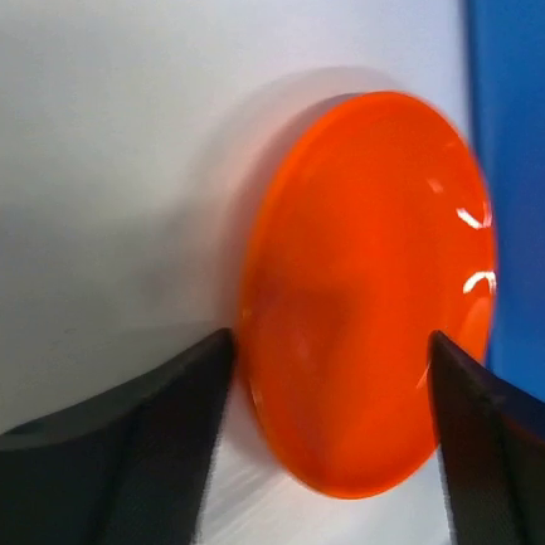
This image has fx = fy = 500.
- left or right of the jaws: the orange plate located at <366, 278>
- Right.
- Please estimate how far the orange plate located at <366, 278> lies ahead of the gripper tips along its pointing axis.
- Roughly 38 mm.
